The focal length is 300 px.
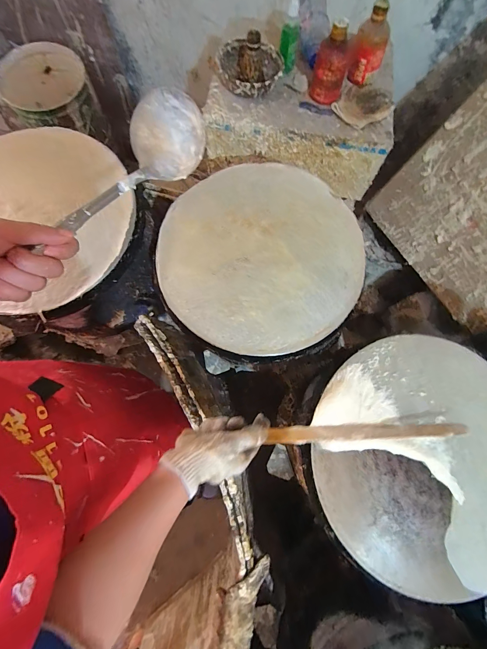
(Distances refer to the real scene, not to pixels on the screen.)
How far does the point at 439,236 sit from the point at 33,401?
1.108 metres

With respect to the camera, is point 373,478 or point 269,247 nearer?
point 373,478

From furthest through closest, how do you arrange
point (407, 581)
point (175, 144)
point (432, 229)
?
1. point (432, 229)
2. point (407, 581)
3. point (175, 144)

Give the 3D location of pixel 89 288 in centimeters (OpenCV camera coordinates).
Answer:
(-27.6, -6.6, 53.8)

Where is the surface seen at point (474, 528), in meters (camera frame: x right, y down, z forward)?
(0.358, 0.314, 0.457)

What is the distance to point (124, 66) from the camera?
47.98 inches

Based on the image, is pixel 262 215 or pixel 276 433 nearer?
pixel 276 433

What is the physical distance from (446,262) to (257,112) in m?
0.731

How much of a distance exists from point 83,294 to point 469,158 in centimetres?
107.6

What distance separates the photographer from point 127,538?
0.336m

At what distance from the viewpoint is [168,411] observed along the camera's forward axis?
716 millimetres

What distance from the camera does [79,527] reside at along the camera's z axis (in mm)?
365

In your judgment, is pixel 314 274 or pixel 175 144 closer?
pixel 175 144

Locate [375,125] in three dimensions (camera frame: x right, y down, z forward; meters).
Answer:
(0.298, -0.449, 0.654)

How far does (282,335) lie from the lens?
512 mm

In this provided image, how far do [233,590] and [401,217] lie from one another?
3.593 feet

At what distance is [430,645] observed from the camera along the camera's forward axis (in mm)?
426

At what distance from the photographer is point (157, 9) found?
3.364 feet

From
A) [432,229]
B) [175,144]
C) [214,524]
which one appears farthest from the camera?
[214,524]

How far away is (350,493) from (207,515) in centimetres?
103.2

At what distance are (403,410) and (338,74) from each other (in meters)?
0.675

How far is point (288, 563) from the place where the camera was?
78.3 cm

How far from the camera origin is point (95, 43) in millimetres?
1143
